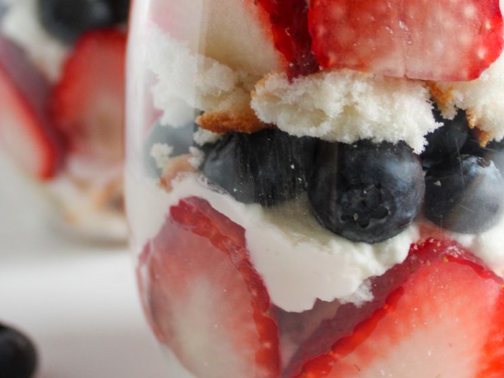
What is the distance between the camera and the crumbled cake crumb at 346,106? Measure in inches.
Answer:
The depth of the crumbled cake crumb at 346,106 is 11.3 in.
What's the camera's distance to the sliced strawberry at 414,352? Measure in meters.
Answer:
Measured from the camera, the sliced strawberry at 414,352 is 0.301 m away.
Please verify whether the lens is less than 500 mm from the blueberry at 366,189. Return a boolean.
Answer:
true
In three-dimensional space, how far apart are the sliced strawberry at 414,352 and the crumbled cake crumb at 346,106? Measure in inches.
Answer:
The distance from the sliced strawberry at 414,352 to the crumbled cake crumb at 346,106 is 1.8 in.
